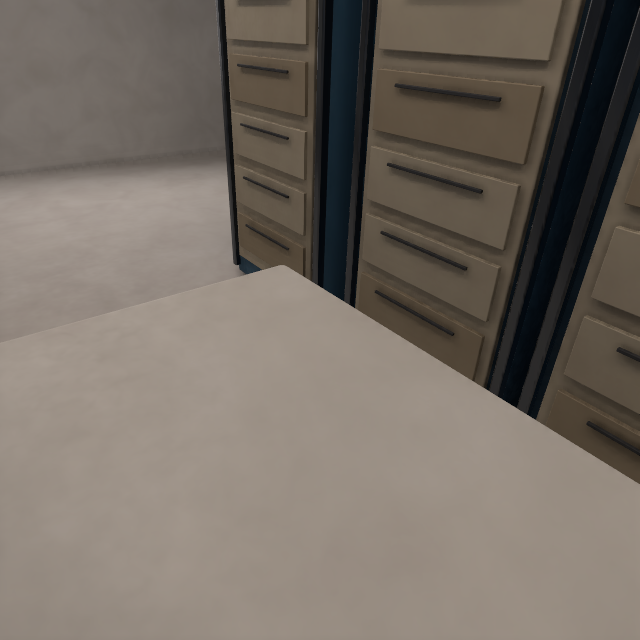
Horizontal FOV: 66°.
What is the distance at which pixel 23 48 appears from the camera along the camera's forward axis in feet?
14.644

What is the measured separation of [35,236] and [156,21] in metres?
2.946

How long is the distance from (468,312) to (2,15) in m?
4.946

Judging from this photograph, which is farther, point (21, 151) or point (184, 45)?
point (184, 45)

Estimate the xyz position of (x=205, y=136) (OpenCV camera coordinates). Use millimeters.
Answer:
(-1371, -2198, 5849)

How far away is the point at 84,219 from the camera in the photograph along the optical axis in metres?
3.790

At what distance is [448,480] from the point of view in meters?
0.473

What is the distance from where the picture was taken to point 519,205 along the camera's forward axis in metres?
1.464

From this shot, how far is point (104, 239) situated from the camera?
345.4cm

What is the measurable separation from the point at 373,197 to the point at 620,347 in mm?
1034

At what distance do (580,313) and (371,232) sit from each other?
2.922 ft

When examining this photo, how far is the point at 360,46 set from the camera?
176.1cm

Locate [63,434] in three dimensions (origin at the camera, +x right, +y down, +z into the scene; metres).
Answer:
(-0.268, 0.120, 0.511)

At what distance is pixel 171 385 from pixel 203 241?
3.029 meters

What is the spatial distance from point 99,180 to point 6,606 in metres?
5.019

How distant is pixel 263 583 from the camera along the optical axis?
1.247 ft

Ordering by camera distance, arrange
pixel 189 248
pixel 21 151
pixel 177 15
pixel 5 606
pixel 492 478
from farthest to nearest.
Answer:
1. pixel 177 15
2. pixel 21 151
3. pixel 189 248
4. pixel 492 478
5. pixel 5 606

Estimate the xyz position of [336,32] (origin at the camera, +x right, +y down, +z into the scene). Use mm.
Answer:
(63, -1093, 1856)

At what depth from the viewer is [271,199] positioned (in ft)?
8.038

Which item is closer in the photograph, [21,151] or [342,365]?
[342,365]

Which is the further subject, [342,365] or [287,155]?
[287,155]

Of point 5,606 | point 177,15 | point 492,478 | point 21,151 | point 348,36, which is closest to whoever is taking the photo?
point 5,606

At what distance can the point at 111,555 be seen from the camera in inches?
15.61
